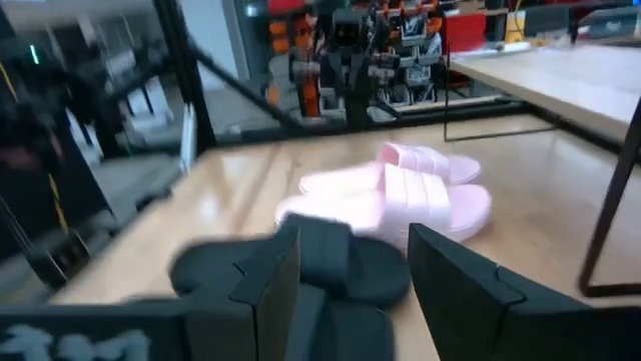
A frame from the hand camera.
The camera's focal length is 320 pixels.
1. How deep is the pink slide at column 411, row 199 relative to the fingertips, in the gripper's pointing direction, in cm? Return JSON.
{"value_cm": 21.9}
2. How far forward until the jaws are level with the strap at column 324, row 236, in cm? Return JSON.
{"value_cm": 17.7}
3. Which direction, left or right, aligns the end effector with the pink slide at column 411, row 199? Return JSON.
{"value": "right"}
